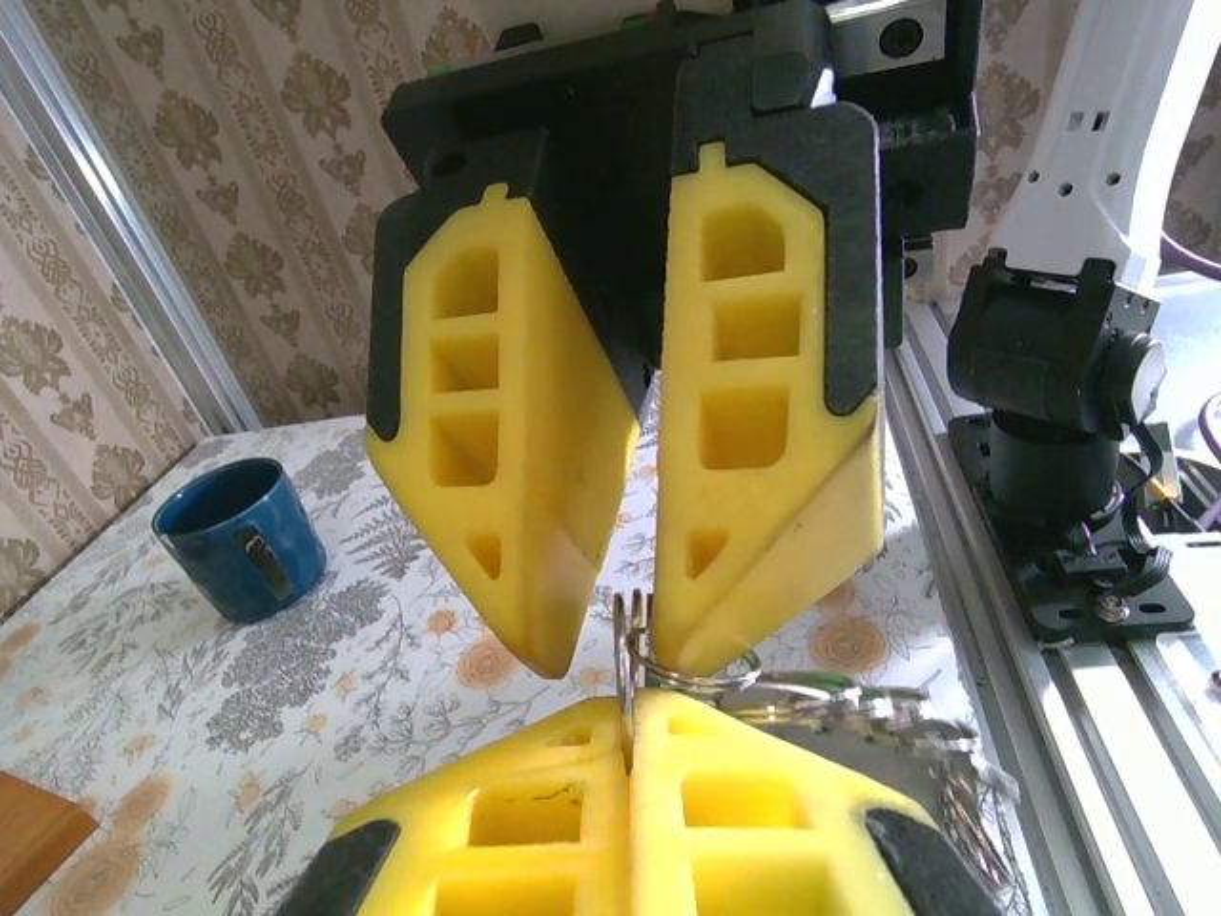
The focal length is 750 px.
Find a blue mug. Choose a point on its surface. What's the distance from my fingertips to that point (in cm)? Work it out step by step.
Where the fingertips would meet: at (631, 731), depth ≈ 9.4 cm
Blue mug: at (239, 533), depth ≈ 47.3 cm
Forward = object depth - fingertip depth = 47.3 - 9.4 = 37.9 cm
Right of the fingertips ≈ -24.3 cm
Down from the fingertips ≈ 1.3 cm
Total distance = √(forward² + right² + down²) = √(37.9² + (-24.3)² + 1.3²) = 45.0 cm
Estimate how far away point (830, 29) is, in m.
0.11
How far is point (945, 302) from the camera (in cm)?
68.2
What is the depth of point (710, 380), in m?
0.09
